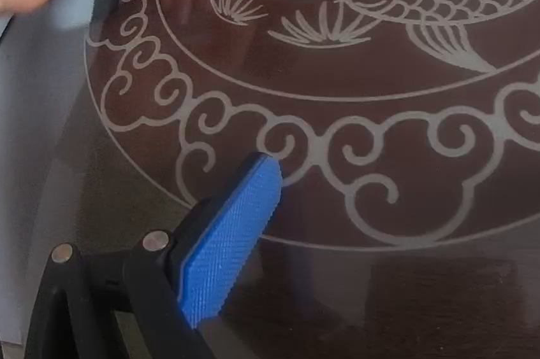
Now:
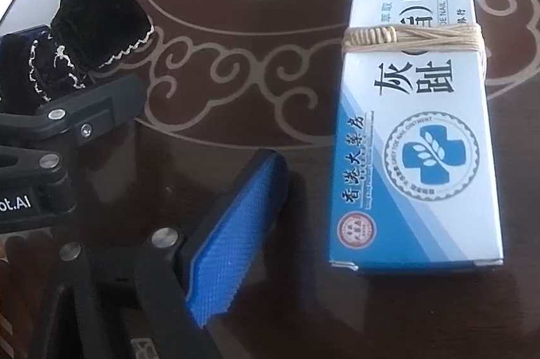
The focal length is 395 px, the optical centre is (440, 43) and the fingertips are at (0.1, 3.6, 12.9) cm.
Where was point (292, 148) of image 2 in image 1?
[371, 250]
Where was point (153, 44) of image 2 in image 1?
[180, 97]
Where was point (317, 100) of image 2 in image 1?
[398, 193]
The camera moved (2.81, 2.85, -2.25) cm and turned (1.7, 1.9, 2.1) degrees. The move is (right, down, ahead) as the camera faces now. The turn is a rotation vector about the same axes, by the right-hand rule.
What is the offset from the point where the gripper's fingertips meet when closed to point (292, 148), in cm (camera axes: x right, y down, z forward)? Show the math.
Match in image 1: (371, 250)
Lens distortion: too large to triangulate
Depth by eye: about 12.1 cm
Right of the camera: about -4.9 cm
Down from the camera: about 3.5 cm
Offset = (right, down, depth) - fingertips = (-4.9, 3.5, 12.1) - (0.1, 3.6, 12.9) = (-5.0, -0.1, -0.8) cm
Between the fingers? no
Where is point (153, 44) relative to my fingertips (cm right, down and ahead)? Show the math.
Match in image 1: (180, 97)
Lens distortion: too large to triangulate
Depth by eye: about 14.8 cm
Right of the camera: about -13.4 cm
Down from the camera: about 0.1 cm
Offset = (right, down, depth) - fingertips = (-13.4, 0.1, 14.8) - (0.1, 3.6, 12.9) = (-13.5, -3.5, 1.9) cm
Between the fingers? no
